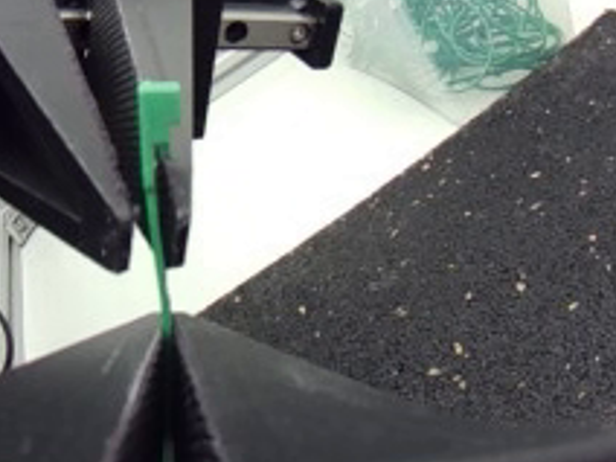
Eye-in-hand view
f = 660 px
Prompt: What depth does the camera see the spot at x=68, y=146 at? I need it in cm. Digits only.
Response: 9.0

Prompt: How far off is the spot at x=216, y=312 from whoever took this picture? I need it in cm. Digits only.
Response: 46.8

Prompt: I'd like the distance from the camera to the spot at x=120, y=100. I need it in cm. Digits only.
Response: 11.0

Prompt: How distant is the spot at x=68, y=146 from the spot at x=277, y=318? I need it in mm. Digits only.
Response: 355

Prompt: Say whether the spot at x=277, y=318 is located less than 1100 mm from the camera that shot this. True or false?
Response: True.

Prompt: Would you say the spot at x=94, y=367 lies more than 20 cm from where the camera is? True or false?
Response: False.

